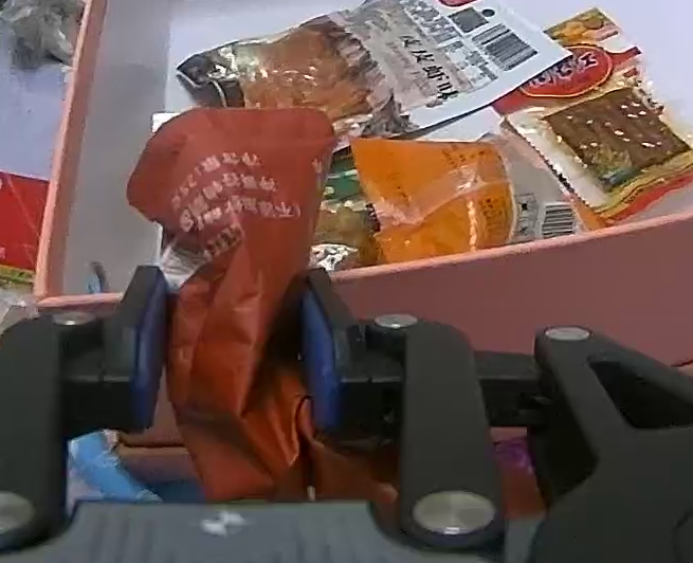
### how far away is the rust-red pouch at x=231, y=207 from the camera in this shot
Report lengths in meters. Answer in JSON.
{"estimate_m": 0.130}

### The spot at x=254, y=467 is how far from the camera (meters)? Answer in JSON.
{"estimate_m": 0.123}

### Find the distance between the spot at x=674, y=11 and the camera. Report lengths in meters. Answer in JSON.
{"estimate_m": 0.425}

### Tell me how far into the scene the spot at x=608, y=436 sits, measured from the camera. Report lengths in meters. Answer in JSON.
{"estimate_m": 0.074}

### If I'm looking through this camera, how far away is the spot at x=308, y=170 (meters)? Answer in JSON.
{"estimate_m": 0.139}

